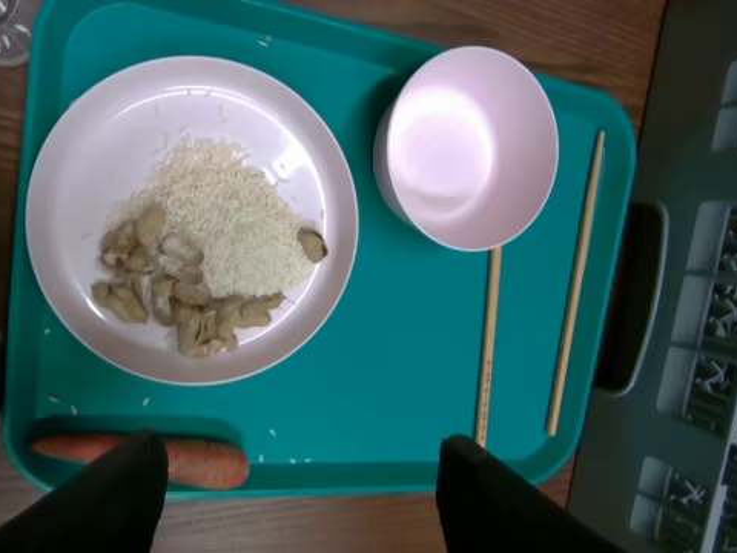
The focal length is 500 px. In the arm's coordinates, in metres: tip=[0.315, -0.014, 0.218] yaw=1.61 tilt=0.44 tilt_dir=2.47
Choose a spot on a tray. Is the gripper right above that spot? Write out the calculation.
Tray: at (344, 415)
Going straight down, the gripper lands at: (200, 292)
Offset right in the image ≈ 0.100 m
Offset up in the image ≈ -0.095 m
Image right, in the arm's axes = (cos(yaw), sin(yaw)) = (cos(1.61), sin(1.61)) = (-0.039, 0.999)
Image up, in the arm's axes = (-sin(yaw), cos(yaw)) = (-0.999, -0.039)
Move = offset right · image right + offset up · image up = 0.100 · (-0.039, 0.999) + (-0.095) · (-0.999, -0.039) = (0.091, 0.104) m
Target = tip + move = (0.315, -0.014) + (0.091, 0.104) = (0.406, 0.090) m
Distance to move = √(0.091² + 0.104²) = 0.138 m
Lined up (within 0.02 m)? 0.138 ≥ 0.02, so no
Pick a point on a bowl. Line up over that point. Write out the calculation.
Bowl: at (467, 131)
Going straight down, the gripper lands at: (200, 292)
Offset right in the image ≈ 0.183 m
Offset up in the image ≈ 0.101 m
Image right, in the arm's axes = (cos(yaw), sin(yaw)) = (cos(1.61), sin(1.61)) = (-0.039, 0.999)
Image up, in the arm's axes = (-sin(yaw), cos(yaw)) = (-0.999, -0.039)
Move = offset right · image right + offset up · image up = 0.183 · (-0.039, 0.999) + 0.101 · (-0.999, -0.039) = (-0.108, 0.179) m
Target = tip + move = (0.315, -0.014) + (-0.108, 0.179) = (0.207, 0.165) m
Distance to move = √((-0.108)² + 0.179²) = 0.209 m
Lined up to begin with (within 0.02 m)? 0.209 ≥ 0.02, so no
